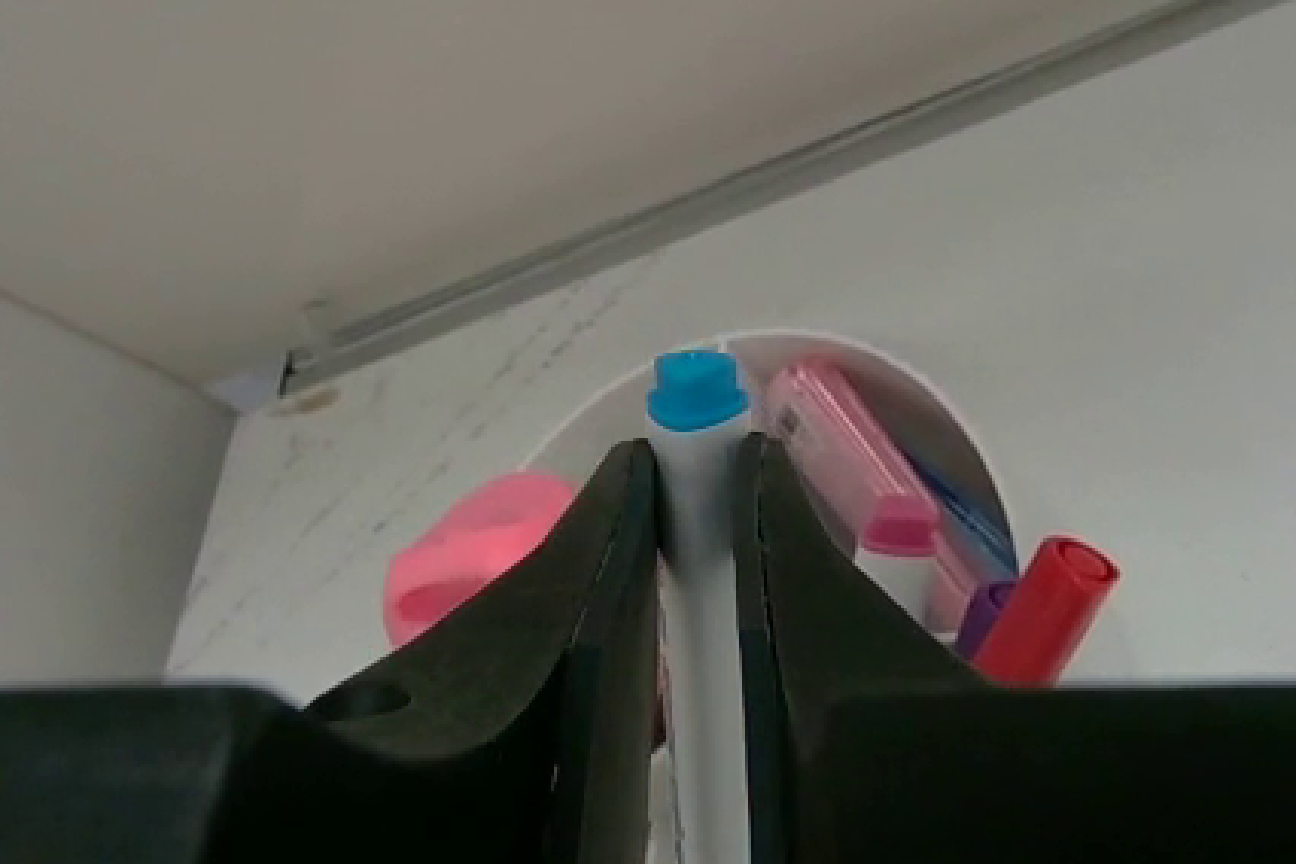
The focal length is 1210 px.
> Looking at this photo, what's the depth of the blue cap at (698, 393) (cm)?
14.0 cm.
> camera to the red-capped pen distance pls
Measure in cm.
17.4 cm.
> What's the minimum gripper opening that fits around the blue cap at (698, 393) (cm)?
1.1 cm.
